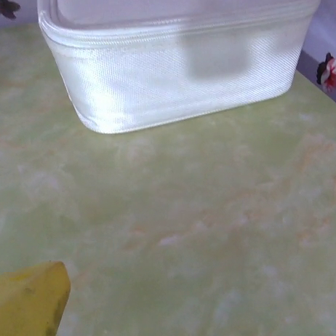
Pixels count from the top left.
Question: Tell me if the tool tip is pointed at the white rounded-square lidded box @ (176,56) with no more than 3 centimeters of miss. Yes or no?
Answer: no

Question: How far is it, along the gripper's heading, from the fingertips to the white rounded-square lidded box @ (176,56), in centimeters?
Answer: 15.4 centimeters

